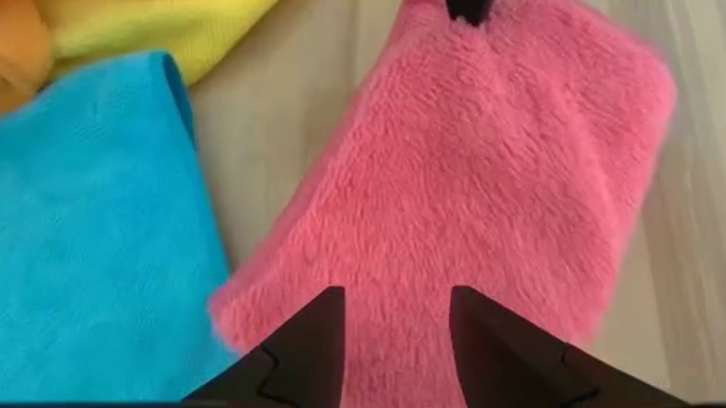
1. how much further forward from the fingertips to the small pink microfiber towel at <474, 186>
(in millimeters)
34
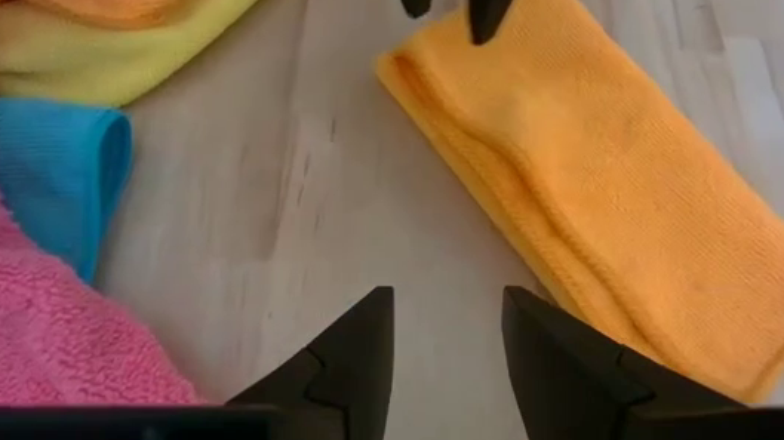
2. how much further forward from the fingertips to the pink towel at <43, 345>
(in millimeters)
24
